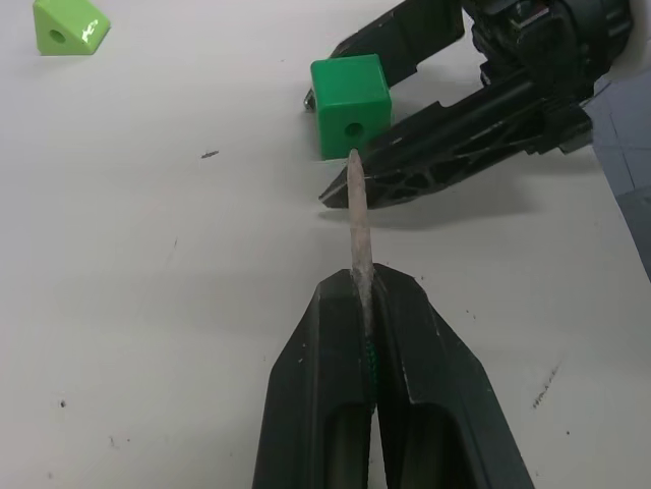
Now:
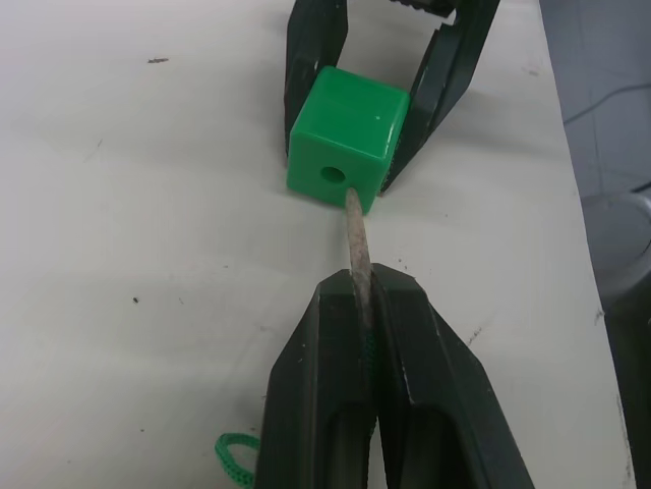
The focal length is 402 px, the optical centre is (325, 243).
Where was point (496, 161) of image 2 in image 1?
[549, 180]
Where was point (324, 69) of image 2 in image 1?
moved
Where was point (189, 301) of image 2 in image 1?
hidden
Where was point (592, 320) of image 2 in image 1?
out of view
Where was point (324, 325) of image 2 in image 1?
on the gripper
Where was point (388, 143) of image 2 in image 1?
moved
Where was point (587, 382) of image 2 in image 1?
out of view
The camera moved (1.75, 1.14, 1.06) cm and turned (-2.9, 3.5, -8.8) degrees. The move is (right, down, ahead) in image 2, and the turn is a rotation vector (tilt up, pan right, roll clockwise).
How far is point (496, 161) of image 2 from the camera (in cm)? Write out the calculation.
Match in image 1: (549, 180)
Lens distortion: small
Corrected for the turn = (549, 180) rotated by (2.9, -3.5, 8.8) degrees = (528, 194)
Shift in y = 194 − 161 = 33 px
Pixels from centre = 194 − 243 = -49 px
Depth = (focal length × move down − pixels from centre × move ahead) / shift = (402 × 1.14 − (-49) × 1.06) / 33 = (458.28 − (-51.94)) / 33 = 510.22 / 33 = 15.5 cm
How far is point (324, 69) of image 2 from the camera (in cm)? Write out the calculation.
Match in image 1: it moved, so can't triangulate
Depth by eye ≈ 12.4 cm
